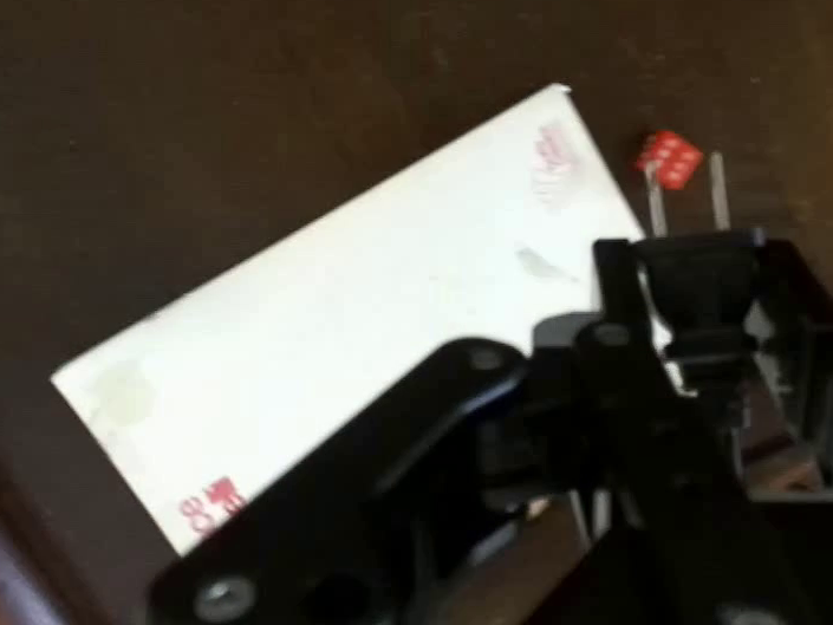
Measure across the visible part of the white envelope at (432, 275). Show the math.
True size ~ 18.9 cm
Opposite edges: (114, 465), (608, 171)
Size in the image = sqrt((608 - 114)**2 + (465 - 171)**2) = 575 px
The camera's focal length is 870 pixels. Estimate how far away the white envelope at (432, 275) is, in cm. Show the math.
Depth = focal length * true size / size in the image = 870 * 18.9 / 575 = 28.6 cm
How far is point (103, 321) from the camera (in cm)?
28.1
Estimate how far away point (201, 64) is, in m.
0.280
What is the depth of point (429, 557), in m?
0.103
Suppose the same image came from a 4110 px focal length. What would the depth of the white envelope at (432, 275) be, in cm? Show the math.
Depth = focal length * true size / size in the image = 4110 * 18.9 / 575 = 135.1 cm
